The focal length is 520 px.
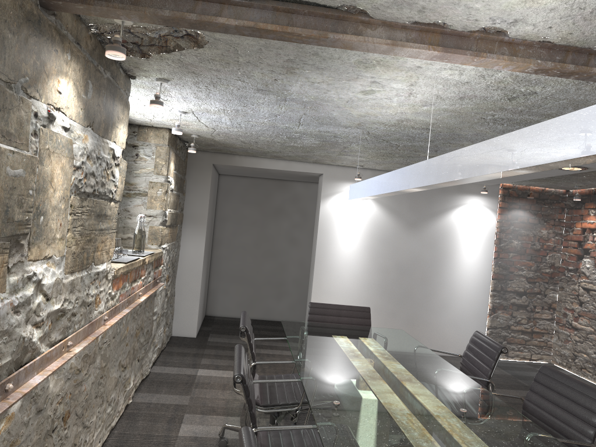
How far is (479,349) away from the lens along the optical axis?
317cm

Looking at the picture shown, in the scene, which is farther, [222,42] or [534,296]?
[534,296]

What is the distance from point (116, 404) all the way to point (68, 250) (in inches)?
60.0

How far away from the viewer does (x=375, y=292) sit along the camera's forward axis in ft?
20.2

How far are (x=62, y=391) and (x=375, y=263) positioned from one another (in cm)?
435

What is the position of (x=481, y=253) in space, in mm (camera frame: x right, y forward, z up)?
(2227, 6279, -365)

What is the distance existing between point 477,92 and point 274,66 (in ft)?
3.31

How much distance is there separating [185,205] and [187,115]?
85.2 inches

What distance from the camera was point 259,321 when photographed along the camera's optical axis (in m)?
7.25

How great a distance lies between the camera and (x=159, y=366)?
15.4ft

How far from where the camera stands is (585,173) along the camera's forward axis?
15.5 feet

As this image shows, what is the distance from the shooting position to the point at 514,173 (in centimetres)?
154

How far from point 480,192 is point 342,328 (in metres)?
3.42

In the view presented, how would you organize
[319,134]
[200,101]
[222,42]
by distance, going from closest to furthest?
[222,42]
[200,101]
[319,134]

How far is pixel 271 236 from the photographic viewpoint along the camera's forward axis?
291 inches

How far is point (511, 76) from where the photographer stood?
2.27 meters

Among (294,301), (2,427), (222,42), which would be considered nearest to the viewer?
(2,427)

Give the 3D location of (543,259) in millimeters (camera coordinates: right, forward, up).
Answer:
(2490, 5226, -368)

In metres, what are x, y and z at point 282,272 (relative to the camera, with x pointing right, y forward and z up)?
(-0.22, 7.41, -0.70)

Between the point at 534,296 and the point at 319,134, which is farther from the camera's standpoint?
the point at 534,296

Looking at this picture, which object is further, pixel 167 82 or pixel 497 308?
pixel 497 308

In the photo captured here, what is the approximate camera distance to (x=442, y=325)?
624cm

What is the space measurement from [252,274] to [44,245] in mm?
5522
